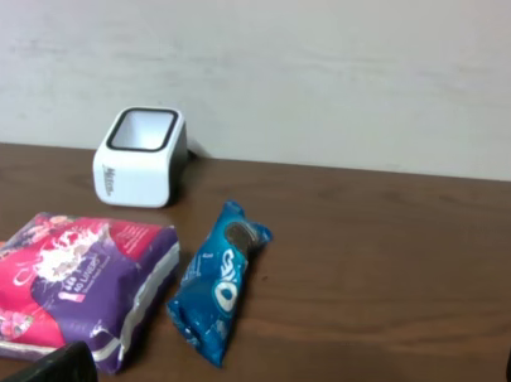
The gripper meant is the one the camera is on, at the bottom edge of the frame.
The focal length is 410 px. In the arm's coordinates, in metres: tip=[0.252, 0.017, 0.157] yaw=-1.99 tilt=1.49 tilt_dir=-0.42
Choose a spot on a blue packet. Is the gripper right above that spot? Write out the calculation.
Blue packet: at (201, 308)
Spot straight below the gripper: below the picture
Offset right in the picture ~ -0.064 m
Offset up in the picture ~ 0.164 m
Picture right, in the arm's axes = (cos(yaw), sin(yaw)) = (cos(-1.99), sin(-1.99)) = (-0.407, -0.913)
Picture up, in the arm's axes = (-sin(yaw), cos(yaw)) = (0.913, -0.407)
Move = offset right * picture right + offset up * picture up = -0.064 * (-0.407, -0.913) + 0.164 * (0.913, -0.407) = (0.176, -0.008) m
Goal = tip + move = (0.252, 0.017) + (0.176, -0.008) = (0.428, 0.009) m
Length of the move = sqrt(0.176**2 + (-0.008)**2) = 0.176 m
Lined up (within 0.02 m)? 0.176 >= 0.02, so no
